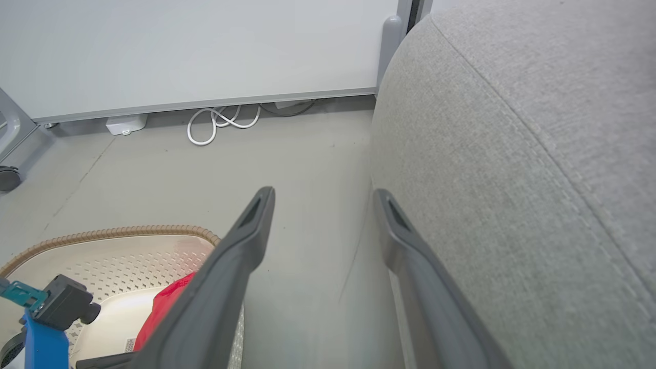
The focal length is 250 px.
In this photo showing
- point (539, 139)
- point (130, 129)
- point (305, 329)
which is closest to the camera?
point (539, 139)

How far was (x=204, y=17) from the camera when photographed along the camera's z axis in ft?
1.618

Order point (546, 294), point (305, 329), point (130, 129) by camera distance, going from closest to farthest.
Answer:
point (546, 294)
point (305, 329)
point (130, 129)

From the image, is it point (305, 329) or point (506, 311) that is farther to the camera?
point (305, 329)

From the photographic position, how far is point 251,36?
1.741 feet

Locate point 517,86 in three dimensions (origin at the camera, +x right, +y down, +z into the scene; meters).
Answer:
(0.117, -0.059, 0.149)

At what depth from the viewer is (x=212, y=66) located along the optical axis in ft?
1.872

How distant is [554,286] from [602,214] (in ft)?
0.113

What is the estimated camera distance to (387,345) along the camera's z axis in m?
0.355

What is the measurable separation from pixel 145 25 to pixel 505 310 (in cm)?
70.6

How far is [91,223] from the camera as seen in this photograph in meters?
0.501

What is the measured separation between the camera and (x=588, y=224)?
96mm

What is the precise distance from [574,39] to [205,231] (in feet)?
1.237

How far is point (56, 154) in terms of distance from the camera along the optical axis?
0.643m

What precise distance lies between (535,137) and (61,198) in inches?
32.85

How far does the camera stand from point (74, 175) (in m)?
0.590

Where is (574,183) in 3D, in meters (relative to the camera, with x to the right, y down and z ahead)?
(0.109, 0.000, 0.105)

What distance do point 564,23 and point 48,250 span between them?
0.571m

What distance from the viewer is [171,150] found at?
0.634 meters

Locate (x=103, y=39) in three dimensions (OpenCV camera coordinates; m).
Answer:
(-0.471, -0.305, 0.503)

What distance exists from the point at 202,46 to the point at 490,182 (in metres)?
0.616

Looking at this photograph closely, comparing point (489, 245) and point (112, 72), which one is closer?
point (489, 245)

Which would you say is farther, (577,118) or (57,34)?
(57,34)
